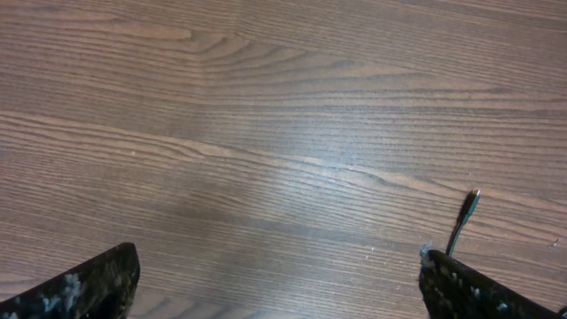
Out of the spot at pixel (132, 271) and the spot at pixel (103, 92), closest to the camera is the spot at pixel (132, 271).
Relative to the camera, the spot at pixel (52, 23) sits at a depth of 32cm.
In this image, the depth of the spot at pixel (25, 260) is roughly 29cm.
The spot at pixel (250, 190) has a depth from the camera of 31cm.
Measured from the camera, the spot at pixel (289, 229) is 30cm away.
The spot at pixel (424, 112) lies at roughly 32cm from the camera.
